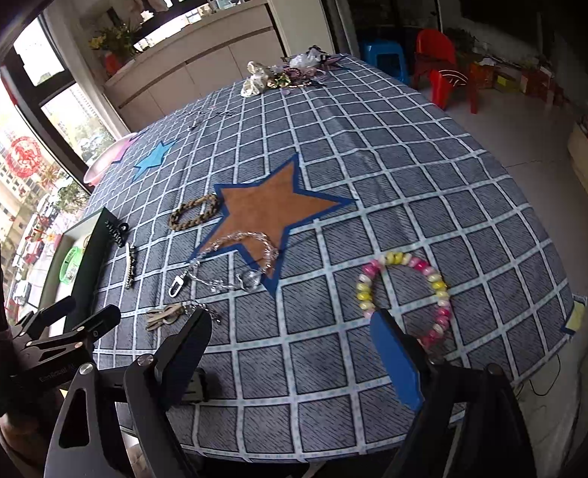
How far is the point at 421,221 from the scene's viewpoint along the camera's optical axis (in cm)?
16.9

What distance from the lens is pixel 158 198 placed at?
293mm

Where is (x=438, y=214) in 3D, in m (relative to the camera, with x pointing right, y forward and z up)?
(0.122, 0.169, 0.022)

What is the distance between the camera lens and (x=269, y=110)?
0.351m

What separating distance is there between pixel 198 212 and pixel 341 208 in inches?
6.17

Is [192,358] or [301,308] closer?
[192,358]

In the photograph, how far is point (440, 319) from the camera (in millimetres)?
123

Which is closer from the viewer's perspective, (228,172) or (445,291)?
(445,291)

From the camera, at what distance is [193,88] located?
1.141m

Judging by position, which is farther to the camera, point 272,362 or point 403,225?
point 403,225

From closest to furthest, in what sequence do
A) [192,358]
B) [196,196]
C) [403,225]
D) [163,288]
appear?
[192,358]
[403,225]
[163,288]
[196,196]

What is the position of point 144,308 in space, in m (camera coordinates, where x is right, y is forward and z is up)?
(-0.152, 0.191, -0.069)

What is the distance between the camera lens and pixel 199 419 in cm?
12.5

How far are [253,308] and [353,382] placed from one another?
90mm

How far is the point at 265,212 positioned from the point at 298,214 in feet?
0.109

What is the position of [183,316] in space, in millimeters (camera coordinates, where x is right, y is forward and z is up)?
(-97, 178, -67)

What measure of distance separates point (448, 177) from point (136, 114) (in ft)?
5.666

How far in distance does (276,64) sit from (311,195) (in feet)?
4.627

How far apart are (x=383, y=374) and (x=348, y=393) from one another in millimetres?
25

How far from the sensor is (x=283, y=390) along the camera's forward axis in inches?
5.12

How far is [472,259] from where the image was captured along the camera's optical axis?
0.141m

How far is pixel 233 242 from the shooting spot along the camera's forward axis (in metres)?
0.207

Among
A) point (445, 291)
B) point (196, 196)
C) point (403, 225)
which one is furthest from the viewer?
point (196, 196)
